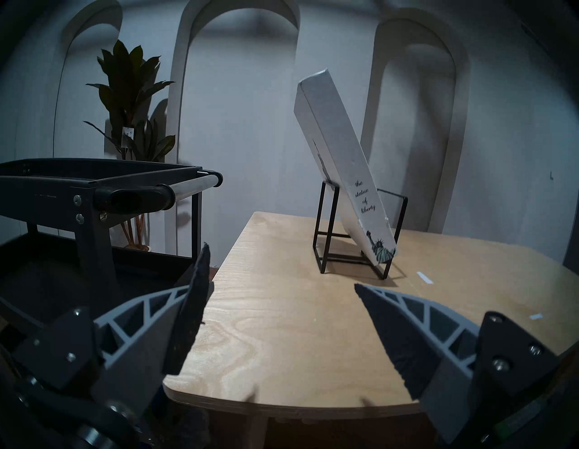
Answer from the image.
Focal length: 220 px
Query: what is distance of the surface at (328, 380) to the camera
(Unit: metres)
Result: 0.171 m, roughly.
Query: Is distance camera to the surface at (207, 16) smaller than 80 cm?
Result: no
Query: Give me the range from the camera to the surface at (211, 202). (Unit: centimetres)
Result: Depth: 170.9 cm.
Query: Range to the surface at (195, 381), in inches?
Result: Looks like 6.1 in.
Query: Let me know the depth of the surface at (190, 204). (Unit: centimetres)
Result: Depth: 171.2 cm.
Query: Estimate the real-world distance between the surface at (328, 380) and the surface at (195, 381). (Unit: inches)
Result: 4.2 in
